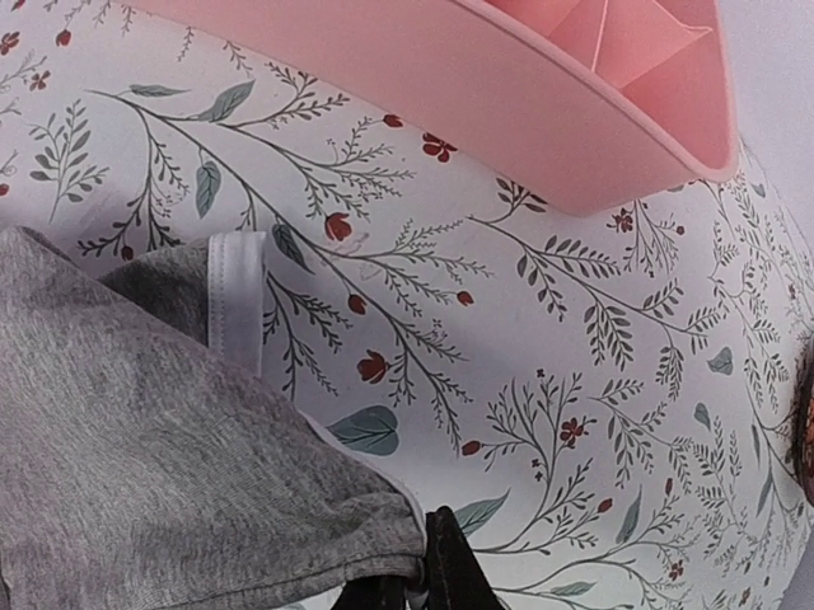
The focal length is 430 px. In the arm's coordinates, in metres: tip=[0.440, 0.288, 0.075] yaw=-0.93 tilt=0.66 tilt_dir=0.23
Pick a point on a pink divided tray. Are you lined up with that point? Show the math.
Pink divided tray: at (594, 102)
Spot straight below the gripper: (363, 467)
Error right in the picture ≈ 0.058 m
Error up in the picture ≈ 0.116 m
Picture right, in the arm's axes = (cos(yaw), sin(yaw)) = (cos(-0.93), sin(-0.93)) = (0.598, -0.802)
Picture up, in the arm's axes = (-sin(yaw), cos(yaw)) = (0.802, 0.598)
Move = error right × picture right + error up × picture up = 0.058 × (0.598, -0.802) + 0.116 × (0.802, 0.598) = (0.128, 0.023) m
Goal = tip + move = (0.440, 0.288) + (0.128, 0.023) = (0.568, 0.311) m
Length of the move = √(0.128² + 0.023²) = 0.130 m
Lined up (within 0.02 m)? 0.130 ≥ 0.02, so no
